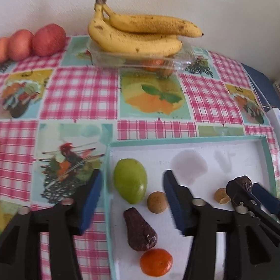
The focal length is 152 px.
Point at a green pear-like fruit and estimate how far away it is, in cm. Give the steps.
Pixel: (129, 180)
Edges: (113, 181), (147, 181)
Apparent span = 147 - 113 = 34 px
Actual span: about 3.7 cm
Depth = focal length * actual span / apparent span = 152 * 3.7 / 34 = 16.5 cm
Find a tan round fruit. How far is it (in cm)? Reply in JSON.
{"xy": [157, 202], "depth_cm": 15.6}
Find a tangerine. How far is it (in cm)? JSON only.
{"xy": [156, 262], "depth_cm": 11.8}
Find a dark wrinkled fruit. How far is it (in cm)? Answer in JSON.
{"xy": [140, 231], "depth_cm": 13.5}
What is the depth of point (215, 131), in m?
0.225
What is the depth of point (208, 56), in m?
0.327
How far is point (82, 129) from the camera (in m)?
0.204
